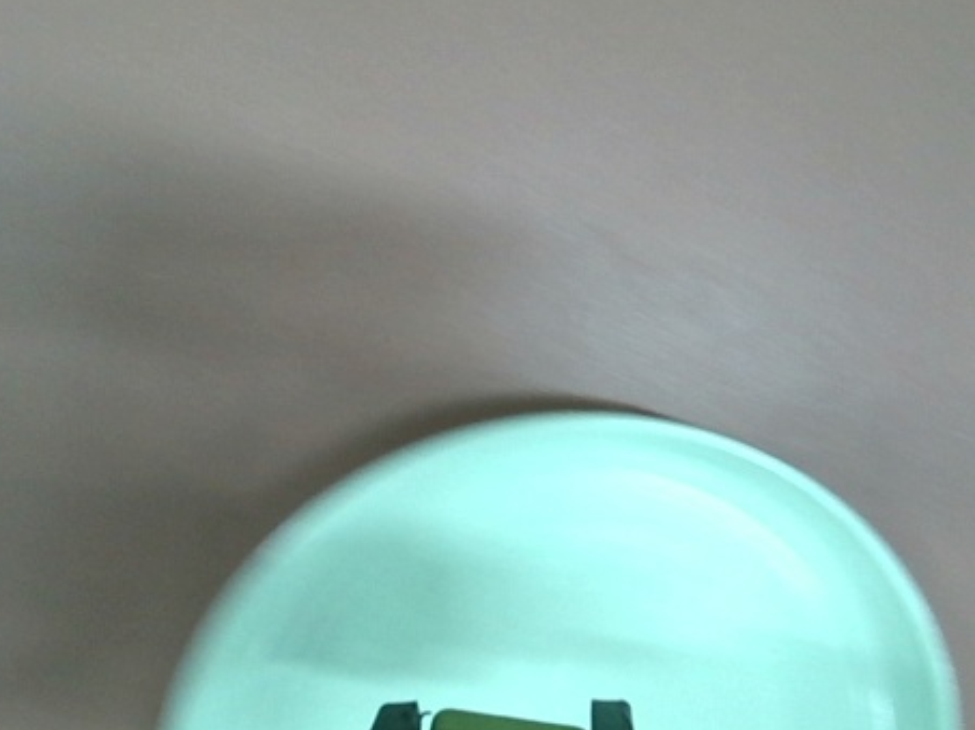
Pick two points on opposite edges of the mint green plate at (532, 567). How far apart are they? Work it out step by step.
True size ≈ 17.8 cm
Edges: (205, 622), (945, 654)
Size in the image = √((945 − 205)² + (654 − 622)²) = 741 px
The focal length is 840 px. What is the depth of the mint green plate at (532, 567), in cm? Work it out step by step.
Depth = focal length × true size ÷ size in the image = 840 × 17.8 ÷ 741 = 20.2 cm
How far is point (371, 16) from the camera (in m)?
0.191
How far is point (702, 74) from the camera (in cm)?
20.3
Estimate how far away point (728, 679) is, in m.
0.226
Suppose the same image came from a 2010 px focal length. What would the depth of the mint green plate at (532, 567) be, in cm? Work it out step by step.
Depth = focal length × true size ÷ size in the image = 2010 × 17.8 ÷ 741 = 48.3 cm
